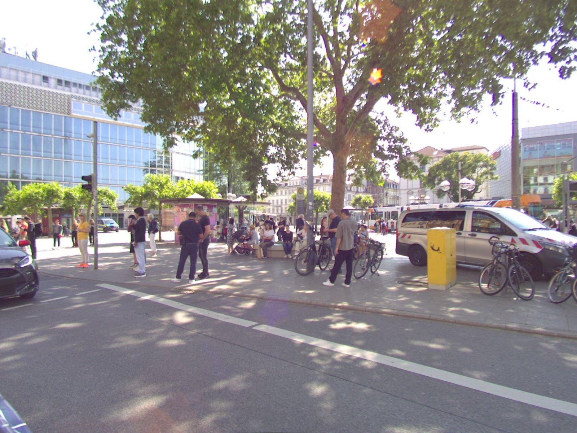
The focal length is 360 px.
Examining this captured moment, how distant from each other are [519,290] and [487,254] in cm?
192

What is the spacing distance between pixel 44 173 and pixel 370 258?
240ft

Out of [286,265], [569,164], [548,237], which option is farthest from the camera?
[569,164]

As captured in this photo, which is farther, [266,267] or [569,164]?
[569,164]

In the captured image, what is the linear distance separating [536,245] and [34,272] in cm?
1354

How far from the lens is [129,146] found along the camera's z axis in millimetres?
75055

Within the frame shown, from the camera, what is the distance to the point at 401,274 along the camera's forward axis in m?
9.87

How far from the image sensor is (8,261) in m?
6.91

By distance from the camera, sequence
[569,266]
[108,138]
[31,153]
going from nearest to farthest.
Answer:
1. [569,266]
2. [31,153]
3. [108,138]

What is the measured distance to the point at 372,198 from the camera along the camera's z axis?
65.9 meters

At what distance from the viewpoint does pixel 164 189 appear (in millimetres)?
26195

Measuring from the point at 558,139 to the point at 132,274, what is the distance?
6138cm

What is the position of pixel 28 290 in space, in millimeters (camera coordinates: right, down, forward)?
(-5576, 1542, 7513)

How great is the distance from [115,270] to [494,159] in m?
76.0

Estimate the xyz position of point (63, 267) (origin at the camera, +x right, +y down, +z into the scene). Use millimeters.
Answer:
(-7146, 1592, 11179)

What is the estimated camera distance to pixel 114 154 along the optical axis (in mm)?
73370

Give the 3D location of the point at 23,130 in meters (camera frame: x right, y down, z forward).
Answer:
(-47.17, -14.93, 62.43)

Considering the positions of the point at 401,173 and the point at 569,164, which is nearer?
the point at 401,173

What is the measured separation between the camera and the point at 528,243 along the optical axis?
1108 centimetres

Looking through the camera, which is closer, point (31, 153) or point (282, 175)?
point (282, 175)

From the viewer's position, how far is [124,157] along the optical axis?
74.4 meters

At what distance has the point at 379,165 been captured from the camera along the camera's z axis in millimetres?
15193

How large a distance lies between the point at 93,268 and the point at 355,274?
818 cm
